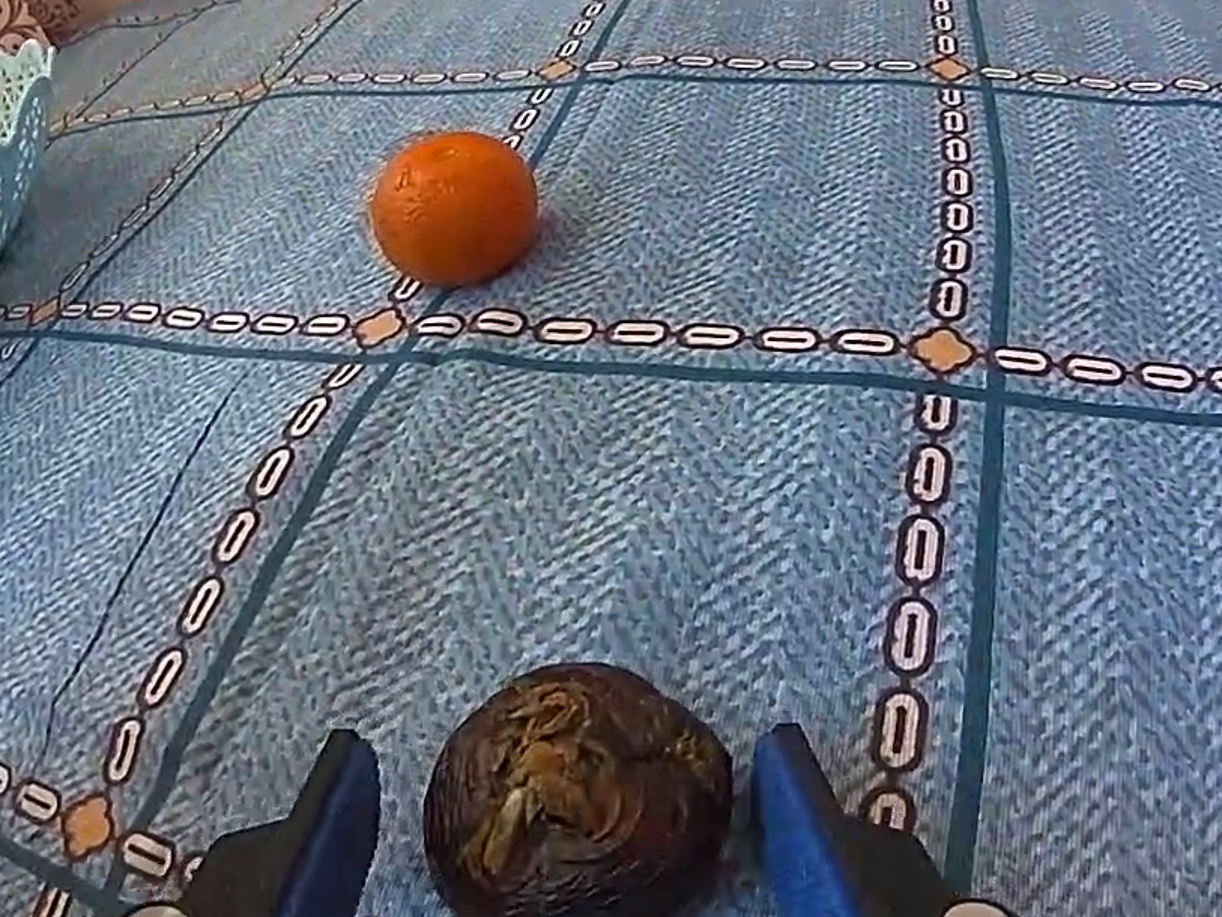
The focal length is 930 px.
1. For my lab report, what is the width of the orange, in millimeters?
roughly 39 mm
2. Estimate depth: the dark brown wrinkled round fruit. In millimeters, please.
Its depth is about 109 mm.
3. Estimate the distance between the camera and the orange. In millimeters, please.
Estimated at 197 mm.
